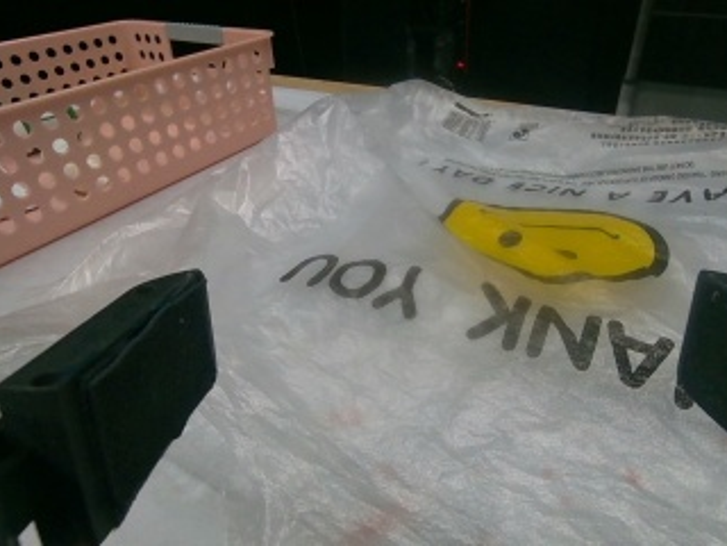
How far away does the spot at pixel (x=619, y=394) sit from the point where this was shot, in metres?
Its depth is about 0.170 metres.
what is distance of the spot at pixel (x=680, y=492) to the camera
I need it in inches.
That's 5.7 inches.
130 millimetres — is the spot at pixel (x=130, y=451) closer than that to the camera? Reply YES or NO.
YES
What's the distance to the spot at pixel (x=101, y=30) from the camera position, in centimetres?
Close to 49.8 centimetres.
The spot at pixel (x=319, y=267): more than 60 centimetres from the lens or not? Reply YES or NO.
NO
